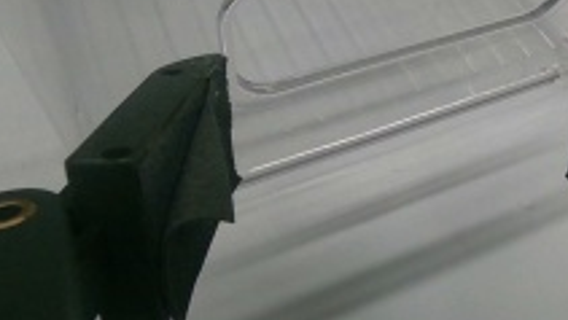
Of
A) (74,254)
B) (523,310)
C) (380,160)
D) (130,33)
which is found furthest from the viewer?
(380,160)

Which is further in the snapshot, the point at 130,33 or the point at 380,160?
the point at 380,160

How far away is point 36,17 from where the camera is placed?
95 mm

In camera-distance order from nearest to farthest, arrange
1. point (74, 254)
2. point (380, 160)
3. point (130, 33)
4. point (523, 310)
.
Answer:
point (74, 254) < point (130, 33) < point (523, 310) < point (380, 160)

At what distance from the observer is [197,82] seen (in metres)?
0.097

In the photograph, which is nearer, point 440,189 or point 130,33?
point 130,33

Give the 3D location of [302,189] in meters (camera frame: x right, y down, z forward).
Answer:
(0.006, 0.008, 0.160)

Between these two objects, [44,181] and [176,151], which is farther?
[44,181]

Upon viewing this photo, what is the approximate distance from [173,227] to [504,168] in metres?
0.112

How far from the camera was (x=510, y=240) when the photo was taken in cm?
15.1

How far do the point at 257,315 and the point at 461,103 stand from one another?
88mm

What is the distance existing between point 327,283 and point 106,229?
7.8cm

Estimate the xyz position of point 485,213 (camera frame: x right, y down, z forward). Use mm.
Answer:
(56, 15, 156)

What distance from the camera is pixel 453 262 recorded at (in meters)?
0.149

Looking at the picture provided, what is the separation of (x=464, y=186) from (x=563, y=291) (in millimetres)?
38

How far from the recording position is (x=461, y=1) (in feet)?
0.647

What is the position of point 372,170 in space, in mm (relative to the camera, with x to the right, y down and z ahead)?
(25, 3, 163)

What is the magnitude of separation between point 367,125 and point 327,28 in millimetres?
39

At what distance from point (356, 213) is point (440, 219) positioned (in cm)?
2.3

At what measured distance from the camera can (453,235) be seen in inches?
6.01

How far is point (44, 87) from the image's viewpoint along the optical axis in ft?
0.361

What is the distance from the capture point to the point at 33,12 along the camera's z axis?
3.72 inches

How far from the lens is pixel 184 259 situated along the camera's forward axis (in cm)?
9.0
